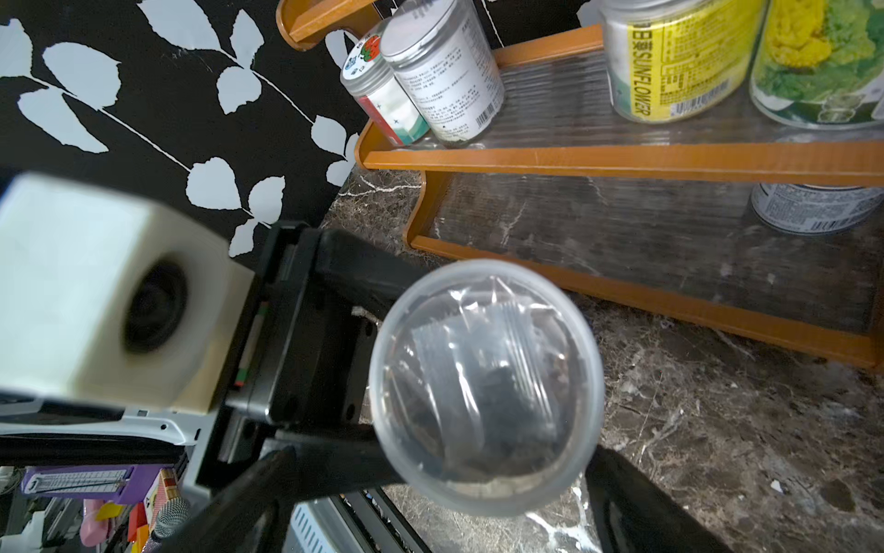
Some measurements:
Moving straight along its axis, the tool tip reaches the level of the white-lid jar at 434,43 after 9 in.
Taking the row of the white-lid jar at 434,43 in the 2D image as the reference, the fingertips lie below it.
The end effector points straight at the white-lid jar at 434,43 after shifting 0 in to the left and 5 in up.
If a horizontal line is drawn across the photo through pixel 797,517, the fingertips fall above it.
